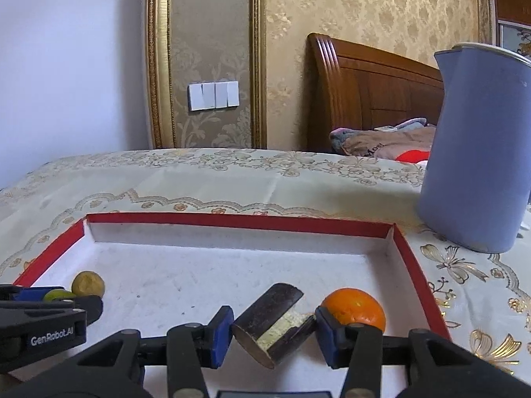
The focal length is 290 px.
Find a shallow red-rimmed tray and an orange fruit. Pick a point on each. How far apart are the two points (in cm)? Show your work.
Shallow red-rimmed tray: pixel (239, 221), depth: about 26.3 cm
Orange fruit: pixel (353, 308), depth: about 16.4 cm
Offset across the image: about 9.7 cm
Depth offset = 26.3 - 16.4 = 9.9 cm
Straight-line distance = sqrt(offset across the image^2 + depth offset^2) = sqrt(9.7^2 + 9.9^2) = 13.9 cm
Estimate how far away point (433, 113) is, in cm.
143.8
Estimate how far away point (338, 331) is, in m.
0.101
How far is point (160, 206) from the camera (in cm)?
36.2
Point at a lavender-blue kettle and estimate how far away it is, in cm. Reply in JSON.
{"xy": [486, 157], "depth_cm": 24.2}
